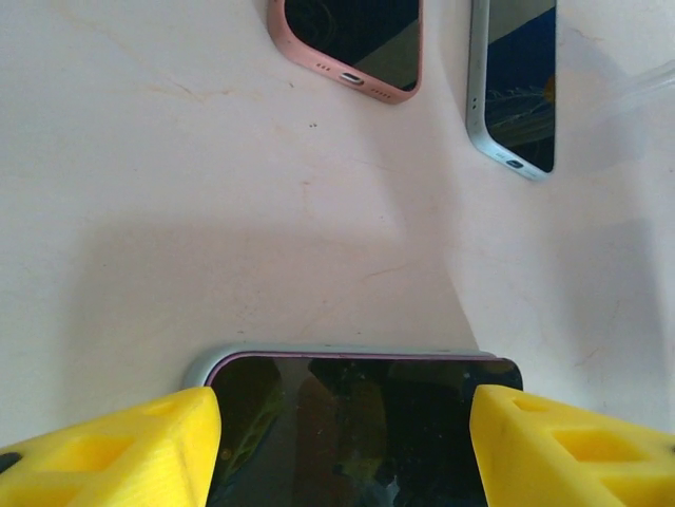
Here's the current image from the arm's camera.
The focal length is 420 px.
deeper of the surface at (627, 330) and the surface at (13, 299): the surface at (627, 330)
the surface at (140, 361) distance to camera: 11.8cm
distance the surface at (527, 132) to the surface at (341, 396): 18.7cm
